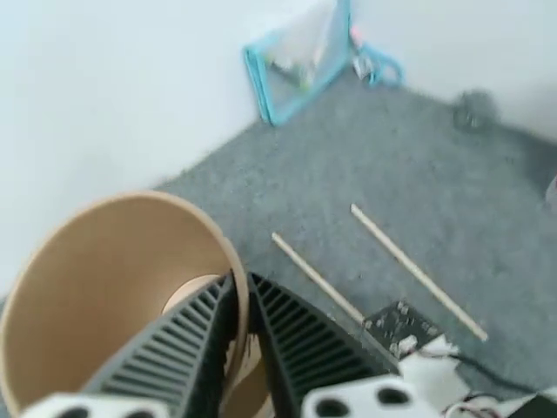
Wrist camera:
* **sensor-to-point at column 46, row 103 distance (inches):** 15.0
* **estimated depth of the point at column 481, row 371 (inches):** 13.7
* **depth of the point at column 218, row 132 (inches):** 22.8
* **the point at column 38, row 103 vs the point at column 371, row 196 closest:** point at column 38, row 103
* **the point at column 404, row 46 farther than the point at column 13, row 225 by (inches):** 8.6
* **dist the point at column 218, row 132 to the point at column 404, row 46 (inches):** 13.0
